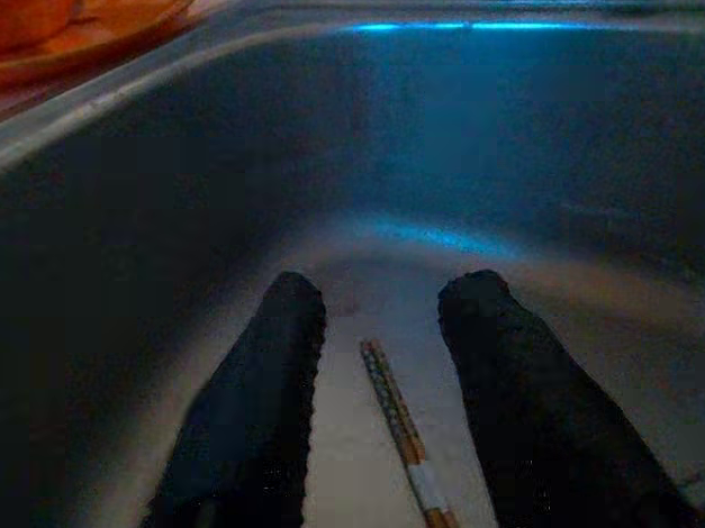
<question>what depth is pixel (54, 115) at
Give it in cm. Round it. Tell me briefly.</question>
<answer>21 centimetres from the camera.</answer>
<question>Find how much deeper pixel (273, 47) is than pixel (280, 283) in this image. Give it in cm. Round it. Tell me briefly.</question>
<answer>by 18 centimetres</answer>
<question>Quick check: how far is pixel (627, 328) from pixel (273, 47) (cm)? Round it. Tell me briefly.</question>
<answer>The distance is about 28 centimetres.</answer>
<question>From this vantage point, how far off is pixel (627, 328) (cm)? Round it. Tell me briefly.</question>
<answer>It's 28 centimetres away.</answer>
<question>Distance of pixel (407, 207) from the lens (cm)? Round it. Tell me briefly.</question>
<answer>Maybe 34 centimetres.</answer>
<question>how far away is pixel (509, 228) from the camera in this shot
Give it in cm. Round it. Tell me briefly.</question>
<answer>Its depth is about 32 centimetres.</answer>
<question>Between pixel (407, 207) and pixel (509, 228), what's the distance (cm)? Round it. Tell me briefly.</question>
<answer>8 centimetres</answer>
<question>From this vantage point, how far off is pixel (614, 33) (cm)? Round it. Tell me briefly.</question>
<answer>I'd estimate 24 centimetres.</answer>
